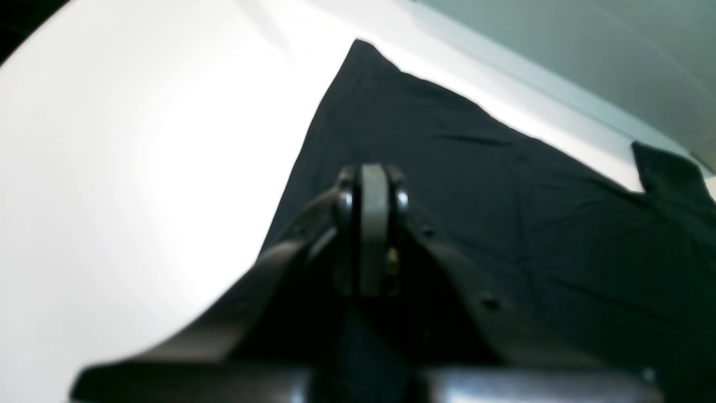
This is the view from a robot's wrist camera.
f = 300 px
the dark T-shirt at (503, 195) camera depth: 33.0 cm
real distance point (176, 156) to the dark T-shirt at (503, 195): 31.7 cm
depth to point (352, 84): 34.1 cm
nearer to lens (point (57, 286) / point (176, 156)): point (57, 286)
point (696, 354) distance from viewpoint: 31.6 cm
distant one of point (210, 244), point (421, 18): point (421, 18)
